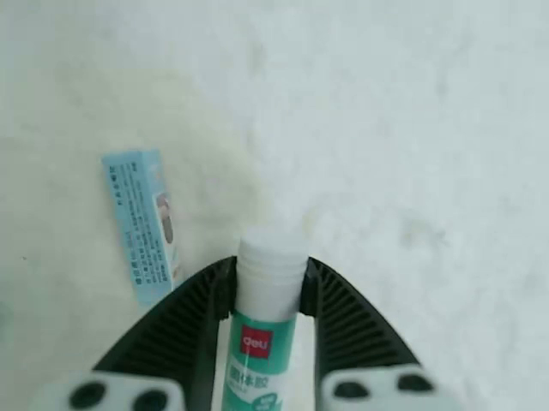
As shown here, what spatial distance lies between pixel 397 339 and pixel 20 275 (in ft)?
0.552

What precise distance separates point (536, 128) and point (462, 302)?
0.076 m

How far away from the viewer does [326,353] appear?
0.088m

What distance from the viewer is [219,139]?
16.0 cm

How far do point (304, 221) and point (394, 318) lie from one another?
59 mm

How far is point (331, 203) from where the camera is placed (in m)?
0.163

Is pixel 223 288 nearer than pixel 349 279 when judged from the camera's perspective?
Yes

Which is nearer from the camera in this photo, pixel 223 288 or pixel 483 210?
pixel 223 288

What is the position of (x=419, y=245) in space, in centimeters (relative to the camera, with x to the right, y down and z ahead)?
(6.3, 1.9, 16.4)

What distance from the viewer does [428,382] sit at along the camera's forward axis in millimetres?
76

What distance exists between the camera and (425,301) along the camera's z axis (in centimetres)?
16.9

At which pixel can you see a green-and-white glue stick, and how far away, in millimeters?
(263, 330), 123 millimeters

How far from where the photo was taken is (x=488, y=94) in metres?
0.149

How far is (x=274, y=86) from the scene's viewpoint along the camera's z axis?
154 mm

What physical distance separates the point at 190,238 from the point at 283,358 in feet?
0.212

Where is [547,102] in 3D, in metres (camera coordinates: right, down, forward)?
(0.105, -0.037, 0.148)

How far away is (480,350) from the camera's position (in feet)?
0.563
